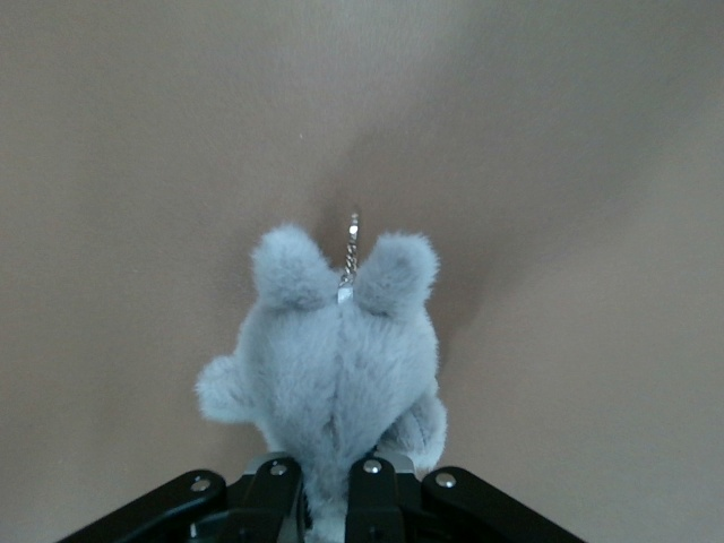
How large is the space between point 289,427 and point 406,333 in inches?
1.76

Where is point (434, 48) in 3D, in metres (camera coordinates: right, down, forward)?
(0.027, -0.085, 0.164)

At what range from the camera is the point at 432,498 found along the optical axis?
105mm

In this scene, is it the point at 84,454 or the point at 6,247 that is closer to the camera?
the point at 6,247

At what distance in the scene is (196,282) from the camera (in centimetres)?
19.4

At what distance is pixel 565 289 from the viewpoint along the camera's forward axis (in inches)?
7.52

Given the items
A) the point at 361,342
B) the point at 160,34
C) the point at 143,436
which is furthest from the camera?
the point at 143,436

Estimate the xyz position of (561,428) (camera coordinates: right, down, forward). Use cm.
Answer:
(9.6, 7.6, 21.2)

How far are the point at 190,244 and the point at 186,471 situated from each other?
12.0 cm

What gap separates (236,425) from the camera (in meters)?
0.21

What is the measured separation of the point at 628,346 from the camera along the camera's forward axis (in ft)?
0.65

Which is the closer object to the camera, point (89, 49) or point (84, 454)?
point (89, 49)

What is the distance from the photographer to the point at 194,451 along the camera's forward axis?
0.719 feet

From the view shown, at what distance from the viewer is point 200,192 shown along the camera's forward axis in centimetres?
18.3

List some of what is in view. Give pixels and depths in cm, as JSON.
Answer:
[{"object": "bare brown table covering", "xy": [126, 136], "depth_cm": 17.7}]

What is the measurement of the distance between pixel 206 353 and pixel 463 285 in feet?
0.40

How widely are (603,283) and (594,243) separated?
0.02 m

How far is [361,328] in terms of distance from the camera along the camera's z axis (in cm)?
13.3
